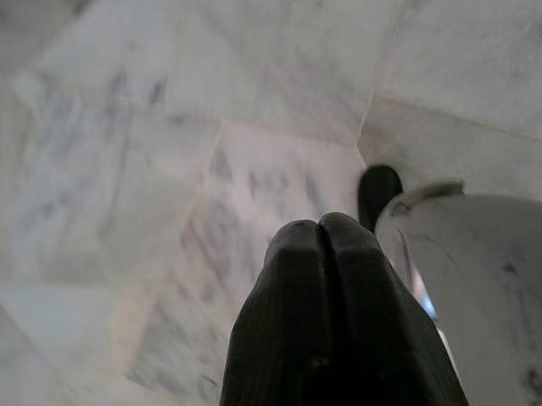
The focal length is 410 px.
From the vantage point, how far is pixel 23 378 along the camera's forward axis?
84.9 centimetres

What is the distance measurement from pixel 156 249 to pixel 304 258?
26.46 inches

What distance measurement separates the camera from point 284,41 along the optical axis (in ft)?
2.054

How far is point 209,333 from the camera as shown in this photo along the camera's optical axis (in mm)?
707

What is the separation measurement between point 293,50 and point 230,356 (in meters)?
0.622

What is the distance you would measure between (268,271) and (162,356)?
2.442 ft

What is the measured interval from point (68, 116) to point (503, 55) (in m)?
0.716

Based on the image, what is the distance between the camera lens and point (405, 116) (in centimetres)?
60.4

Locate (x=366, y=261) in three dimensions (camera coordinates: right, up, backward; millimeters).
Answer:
(17, -10, -69)

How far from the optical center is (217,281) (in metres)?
0.692

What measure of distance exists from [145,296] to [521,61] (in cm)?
71.7

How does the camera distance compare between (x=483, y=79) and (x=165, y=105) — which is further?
(x=165, y=105)

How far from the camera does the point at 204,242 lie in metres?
0.688

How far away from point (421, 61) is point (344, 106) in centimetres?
13.1

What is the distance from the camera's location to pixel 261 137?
65.0 cm

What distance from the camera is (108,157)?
0.706 metres

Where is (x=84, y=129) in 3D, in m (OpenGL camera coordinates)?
(-0.325, 0.128, -0.712)

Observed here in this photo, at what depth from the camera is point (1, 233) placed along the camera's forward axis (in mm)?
792

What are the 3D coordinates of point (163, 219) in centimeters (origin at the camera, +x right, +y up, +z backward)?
(-18.3, -2.9, -69.7)
